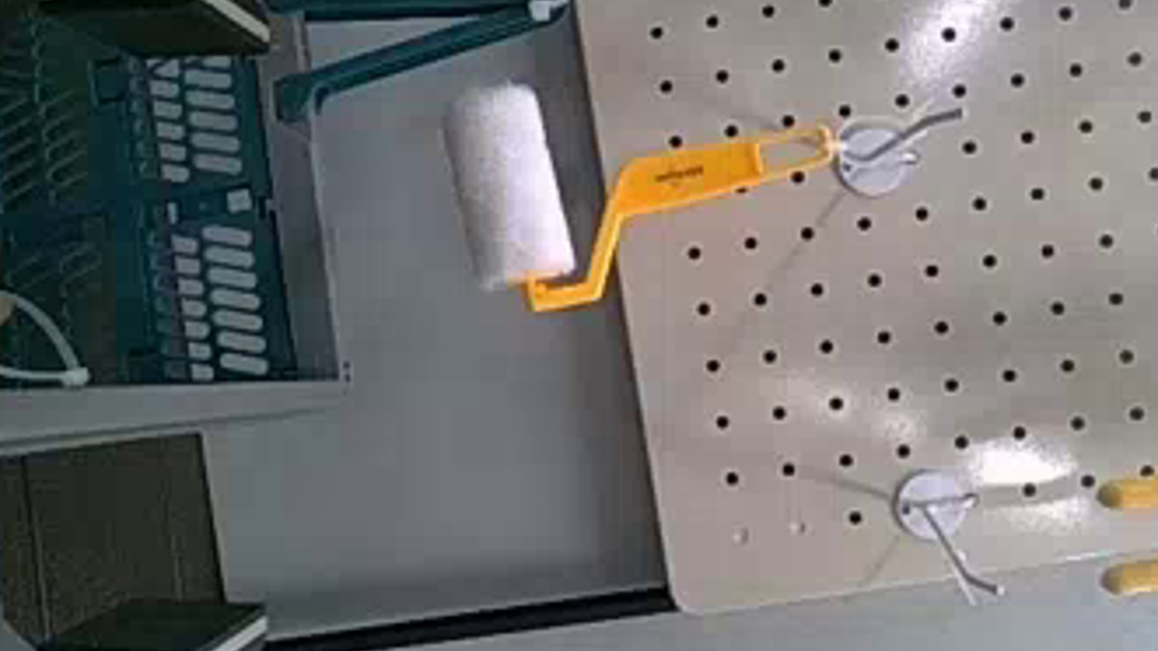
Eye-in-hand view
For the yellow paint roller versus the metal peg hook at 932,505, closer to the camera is the yellow paint roller.
